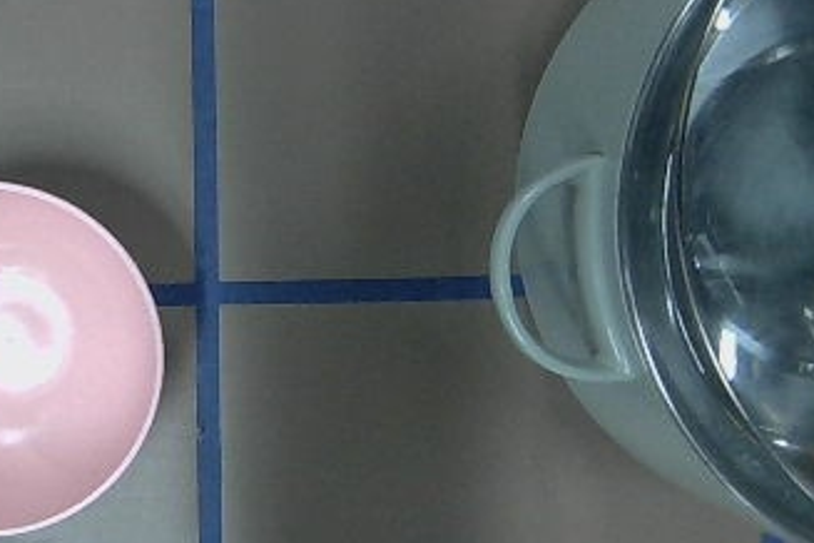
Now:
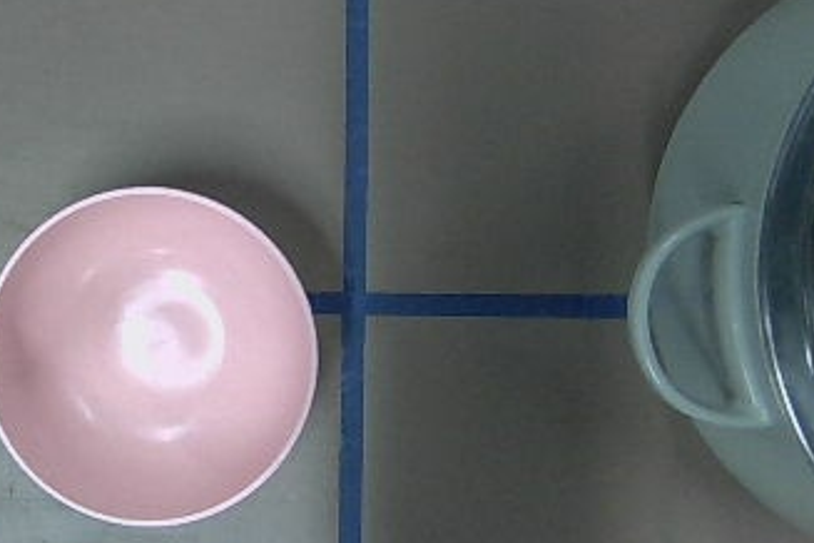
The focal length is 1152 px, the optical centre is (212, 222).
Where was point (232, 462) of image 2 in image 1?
[81, 463]
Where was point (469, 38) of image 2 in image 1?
[316, 16]
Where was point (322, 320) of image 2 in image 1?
[171, 312]
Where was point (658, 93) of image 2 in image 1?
[508, 69]
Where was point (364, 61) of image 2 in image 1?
[210, 41]
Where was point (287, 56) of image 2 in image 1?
[130, 37]
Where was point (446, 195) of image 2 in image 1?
[298, 178]
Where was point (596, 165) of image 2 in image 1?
[448, 144]
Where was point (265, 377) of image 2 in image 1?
[114, 374]
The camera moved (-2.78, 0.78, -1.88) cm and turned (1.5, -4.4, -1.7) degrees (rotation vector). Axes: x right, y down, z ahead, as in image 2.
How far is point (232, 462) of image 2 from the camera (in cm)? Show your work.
In image 1: (81, 463)
Lens distortion: small
Corrected for the turn = (81, 463) rotated by (-1.5, 4.4, 1.7) degrees = (162, 490)
Shift in x = 162 - 232 = -70 px
Pixels from centre = 162 - 212 = -50 px
Depth = (focal length × move right - pixels from centre × move ahead) / shift = (1152 × (-2.78) - (-50) × (-1.88)) / (-70) = (-3202.56 - 94) / (-70) = -3296.56 / (-70) = 47.1 cm
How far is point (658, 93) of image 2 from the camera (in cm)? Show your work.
In image 1: (508, 69)
Lens distortion: small
Corrected for the turn = (508, 69) rotated by (-1.5, 4.4, 1.7) degrees = (607, 107)
Shift in x = 607 - 658 = -51 px
Pixels from centre = 607 - 212 = 395 px
Depth = (focal length × move right - pixels from centre × move ahead) / shift = (1152 × (-2.78) - 395 × (-1.88)) / (-51) = (-3202.56 - (-742.6)) / (-51) = -2459.96 / (-51) = 48.2 cm
